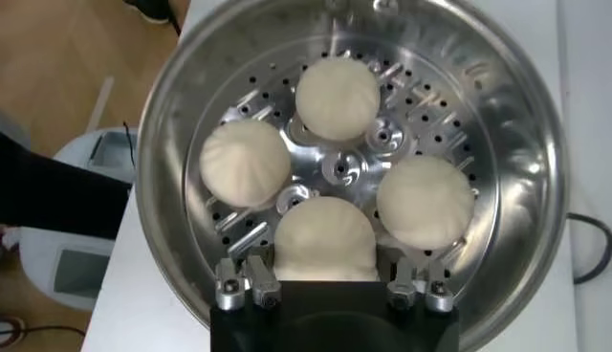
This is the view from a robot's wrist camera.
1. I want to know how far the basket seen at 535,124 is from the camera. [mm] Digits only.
216
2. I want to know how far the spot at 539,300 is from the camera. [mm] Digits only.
381
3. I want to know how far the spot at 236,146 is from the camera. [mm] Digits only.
235
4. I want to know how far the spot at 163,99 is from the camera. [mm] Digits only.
239
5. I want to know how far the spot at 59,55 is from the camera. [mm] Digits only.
1388
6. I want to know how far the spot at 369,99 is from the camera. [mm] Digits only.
261
